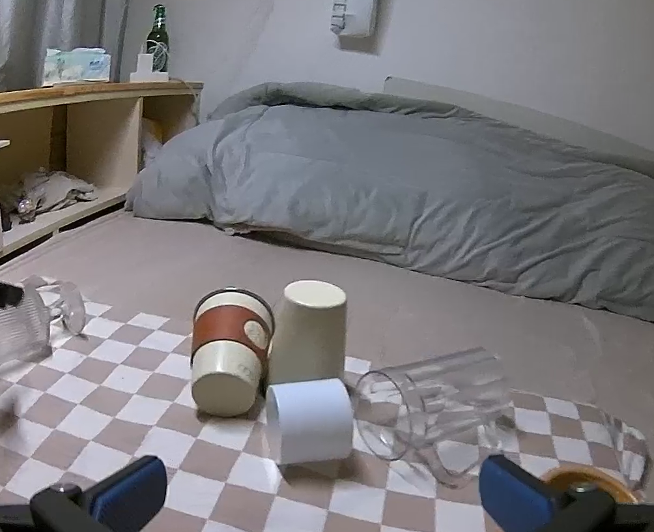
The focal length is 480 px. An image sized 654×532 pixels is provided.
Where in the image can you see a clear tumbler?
[430,411]

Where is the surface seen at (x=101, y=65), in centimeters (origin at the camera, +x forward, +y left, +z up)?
(104.3, 55.0, 51.7)

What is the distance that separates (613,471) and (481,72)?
3.887 ft

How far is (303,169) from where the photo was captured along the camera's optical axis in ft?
3.53

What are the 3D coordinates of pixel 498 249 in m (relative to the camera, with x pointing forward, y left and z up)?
(1.015, -0.372, 0.043)

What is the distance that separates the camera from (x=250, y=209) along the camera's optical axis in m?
1.05

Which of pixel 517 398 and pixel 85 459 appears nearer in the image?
pixel 85 459

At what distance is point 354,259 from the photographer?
104.9 cm

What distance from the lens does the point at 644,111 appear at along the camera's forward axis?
1.19 m

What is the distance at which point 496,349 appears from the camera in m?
0.75

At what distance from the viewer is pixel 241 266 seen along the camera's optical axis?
92.2 centimetres

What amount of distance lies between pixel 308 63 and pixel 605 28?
0.90 meters

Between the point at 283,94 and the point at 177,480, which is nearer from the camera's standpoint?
the point at 177,480

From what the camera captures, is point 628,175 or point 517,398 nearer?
point 517,398

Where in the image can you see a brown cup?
(586, 474)

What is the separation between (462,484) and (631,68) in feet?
4.54

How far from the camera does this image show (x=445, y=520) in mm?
315

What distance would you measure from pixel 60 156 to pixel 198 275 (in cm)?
70.9

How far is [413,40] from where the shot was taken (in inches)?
50.47
